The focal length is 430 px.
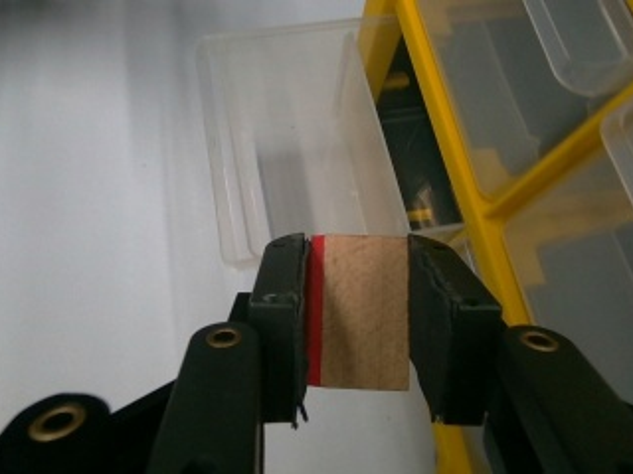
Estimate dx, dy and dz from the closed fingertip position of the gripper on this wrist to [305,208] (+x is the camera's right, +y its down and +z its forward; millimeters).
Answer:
(-15, -26, 182)

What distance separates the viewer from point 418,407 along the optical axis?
25.8cm

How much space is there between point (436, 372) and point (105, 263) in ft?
0.81

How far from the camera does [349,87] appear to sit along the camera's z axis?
252mm

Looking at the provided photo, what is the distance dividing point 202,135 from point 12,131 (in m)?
0.13

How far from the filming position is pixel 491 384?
70mm

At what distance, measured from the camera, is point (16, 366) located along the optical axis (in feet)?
0.80

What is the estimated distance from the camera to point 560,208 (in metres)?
0.14

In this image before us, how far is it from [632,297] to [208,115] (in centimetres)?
17.0

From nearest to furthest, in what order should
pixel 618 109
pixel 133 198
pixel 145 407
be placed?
1. pixel 145 407
2. pixel 618 109
3. pixel 133 198

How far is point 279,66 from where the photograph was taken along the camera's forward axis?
23.2 cm

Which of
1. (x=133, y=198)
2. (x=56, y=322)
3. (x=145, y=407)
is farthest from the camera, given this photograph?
(x=133, y=198)

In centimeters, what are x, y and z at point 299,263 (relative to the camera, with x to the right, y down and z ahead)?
(-0.3, 0.5, 8.0)

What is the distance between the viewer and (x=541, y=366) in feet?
0.20

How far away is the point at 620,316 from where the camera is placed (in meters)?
0.12

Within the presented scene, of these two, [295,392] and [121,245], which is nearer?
[295,392]

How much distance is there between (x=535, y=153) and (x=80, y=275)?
0.26 meters

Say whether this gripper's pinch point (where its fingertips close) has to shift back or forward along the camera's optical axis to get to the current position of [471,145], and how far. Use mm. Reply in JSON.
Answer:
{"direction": "forward", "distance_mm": 61}

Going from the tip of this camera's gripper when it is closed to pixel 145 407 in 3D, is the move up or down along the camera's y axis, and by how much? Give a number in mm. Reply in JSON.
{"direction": "down", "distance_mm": 19}

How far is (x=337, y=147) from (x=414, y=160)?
58mm

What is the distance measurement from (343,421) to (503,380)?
0.21 m

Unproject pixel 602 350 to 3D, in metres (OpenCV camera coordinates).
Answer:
(0.084, 0.034, 0.127)

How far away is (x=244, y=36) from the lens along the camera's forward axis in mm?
209

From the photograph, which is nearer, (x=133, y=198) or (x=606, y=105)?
(x=606, y=105)

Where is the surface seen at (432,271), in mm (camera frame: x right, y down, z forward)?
(21, 6, 77)

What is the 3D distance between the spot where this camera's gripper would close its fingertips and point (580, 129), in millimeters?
72
